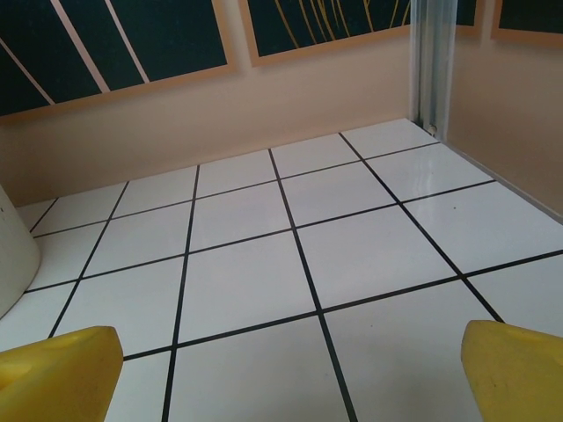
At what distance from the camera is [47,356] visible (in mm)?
73

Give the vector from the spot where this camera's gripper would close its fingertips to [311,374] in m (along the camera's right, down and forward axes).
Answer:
(0.015, 0.057, 0.104)

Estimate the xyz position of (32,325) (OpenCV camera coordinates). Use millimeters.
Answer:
(-198, 88, 273)

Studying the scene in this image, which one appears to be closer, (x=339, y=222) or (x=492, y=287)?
(x=492, y=287)

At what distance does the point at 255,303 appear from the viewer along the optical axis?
0.820 ft

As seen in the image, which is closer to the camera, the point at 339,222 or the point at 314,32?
the point at 339,222

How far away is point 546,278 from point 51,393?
26.5 cm

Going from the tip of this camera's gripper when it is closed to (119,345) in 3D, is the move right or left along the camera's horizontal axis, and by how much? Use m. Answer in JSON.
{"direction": "left", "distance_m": 0.047}

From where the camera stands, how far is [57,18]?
40.6 centimetres

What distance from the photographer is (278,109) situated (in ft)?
1.626

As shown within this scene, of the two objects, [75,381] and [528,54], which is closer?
[75,381]

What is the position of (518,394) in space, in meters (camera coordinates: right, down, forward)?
(0.050, 0.038, 0.072)

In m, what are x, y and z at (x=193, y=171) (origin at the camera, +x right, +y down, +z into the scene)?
(-0.118, -0.057, 0.465)

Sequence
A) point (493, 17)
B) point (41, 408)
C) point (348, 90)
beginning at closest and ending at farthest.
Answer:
point (41, 408), point (493, 17), point (348, 90)

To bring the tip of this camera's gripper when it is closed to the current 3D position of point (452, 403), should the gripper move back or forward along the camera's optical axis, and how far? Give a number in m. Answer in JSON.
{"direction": "forward", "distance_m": 0.078}

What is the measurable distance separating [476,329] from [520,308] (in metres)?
0.156

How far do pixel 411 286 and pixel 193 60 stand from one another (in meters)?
0.386

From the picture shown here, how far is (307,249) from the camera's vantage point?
11.43 inches

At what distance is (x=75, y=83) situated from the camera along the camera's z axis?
44.4 centimetres

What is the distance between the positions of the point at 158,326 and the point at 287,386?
0.353 feet

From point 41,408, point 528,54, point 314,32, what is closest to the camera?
point 41,408

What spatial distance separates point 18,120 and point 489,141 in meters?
0.600

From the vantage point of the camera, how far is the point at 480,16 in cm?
38.7

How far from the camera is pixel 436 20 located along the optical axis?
43.9cm

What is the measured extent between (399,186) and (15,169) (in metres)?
0.518

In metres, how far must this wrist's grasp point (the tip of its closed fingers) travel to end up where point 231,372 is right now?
0.133

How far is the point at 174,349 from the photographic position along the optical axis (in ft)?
0.753
